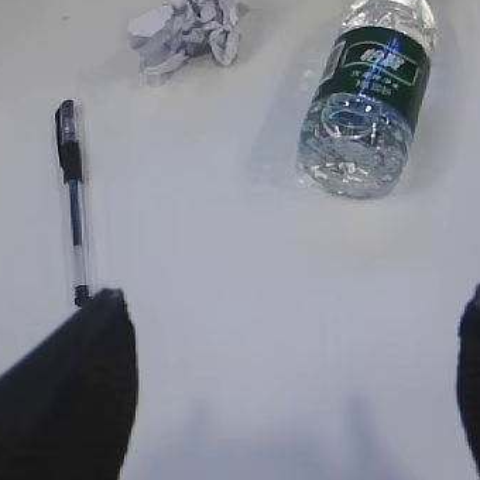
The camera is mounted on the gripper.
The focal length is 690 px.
Operator: What's the sideways correction so the jaws line up with the pen, in centimetres?
Robot: left by 14.1
Operator: The bottle near (357, 130) sideways from the fingers: how far, in centimetres?
Robot: right by 3.8
Operator: The paper near (194, 24), left or right of the fingertips, and how much, in centimetres?
Robot: left by 5.7
